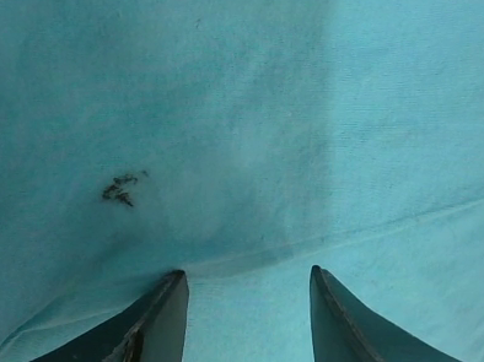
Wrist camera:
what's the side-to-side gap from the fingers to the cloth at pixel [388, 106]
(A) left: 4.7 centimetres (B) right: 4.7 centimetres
B
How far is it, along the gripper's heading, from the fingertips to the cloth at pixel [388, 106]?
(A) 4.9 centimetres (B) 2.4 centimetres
A
